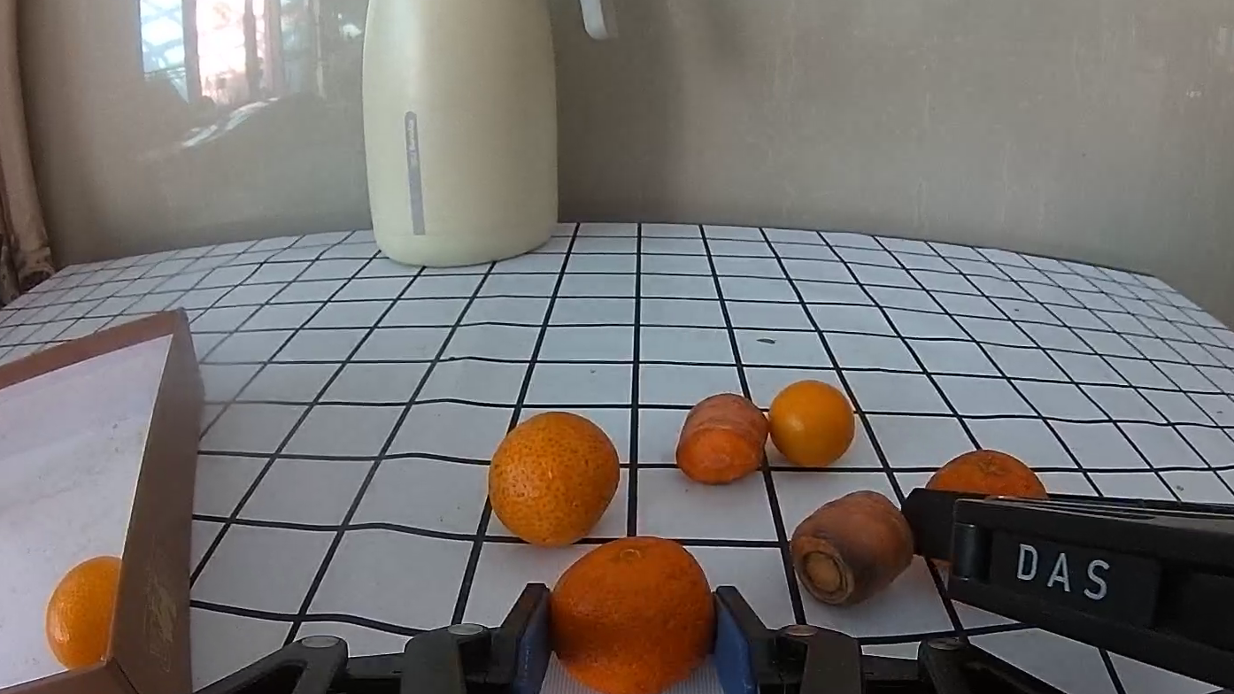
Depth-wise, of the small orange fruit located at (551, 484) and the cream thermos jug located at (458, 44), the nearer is the small orange fruit.
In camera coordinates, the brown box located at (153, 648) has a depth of 12 centimeters.
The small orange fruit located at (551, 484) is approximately 4 centimeters in width.
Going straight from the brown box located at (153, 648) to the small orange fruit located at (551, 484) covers 12 centimeters.
